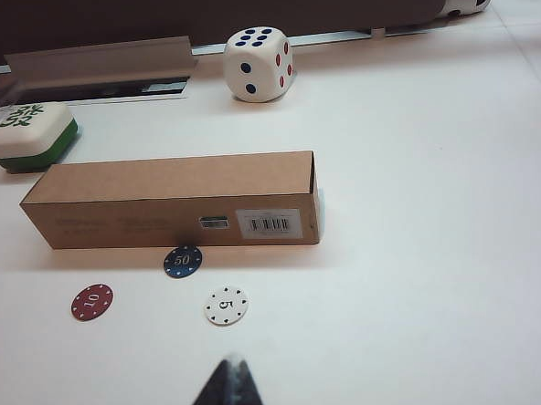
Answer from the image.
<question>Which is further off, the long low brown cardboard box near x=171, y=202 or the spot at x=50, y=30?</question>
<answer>The spot at x=50, y=30</answer>
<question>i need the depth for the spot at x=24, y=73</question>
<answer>0.800 metres</answer>
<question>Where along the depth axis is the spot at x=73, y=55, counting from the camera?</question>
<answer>0.759 metres</answer>
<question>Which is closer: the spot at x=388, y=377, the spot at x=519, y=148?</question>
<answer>The spot at x=388, y=377</answer>
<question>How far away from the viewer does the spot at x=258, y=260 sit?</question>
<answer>0.402 metres</answer>
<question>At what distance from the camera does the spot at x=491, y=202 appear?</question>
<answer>0.409 metres</answer>
